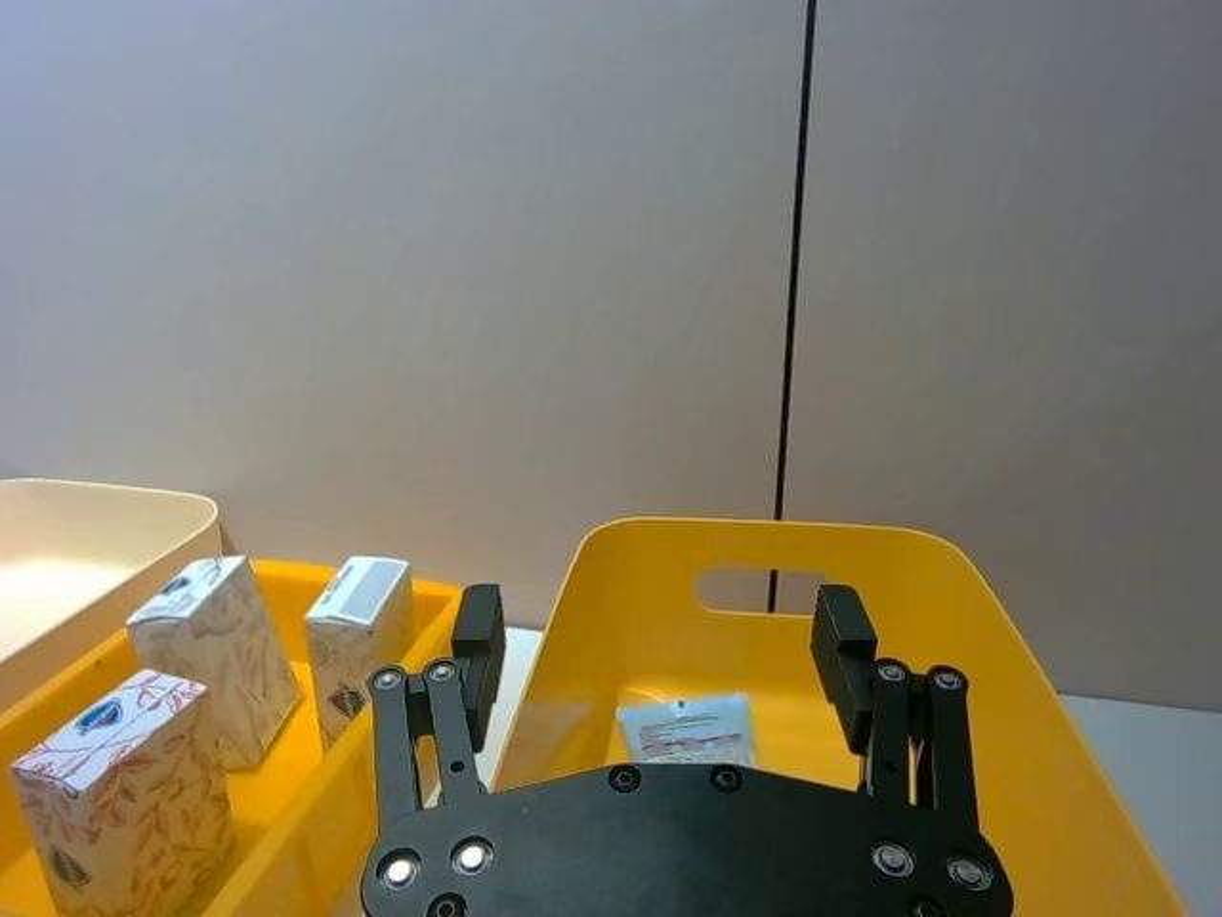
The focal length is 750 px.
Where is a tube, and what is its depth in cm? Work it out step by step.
Position in the image: (688, 730)
Edges: (625, 739), (750, 729)
Size in the image = √((750 - 625)² + (739 - 729)²) = 125 px
True size ≈ 7.3 cm
Depth = focal length · true size / size in the image = 750 · 7.3 / 125 = 43.8 cm
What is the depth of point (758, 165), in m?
0.385
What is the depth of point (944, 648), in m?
0.390
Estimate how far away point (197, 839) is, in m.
0.333
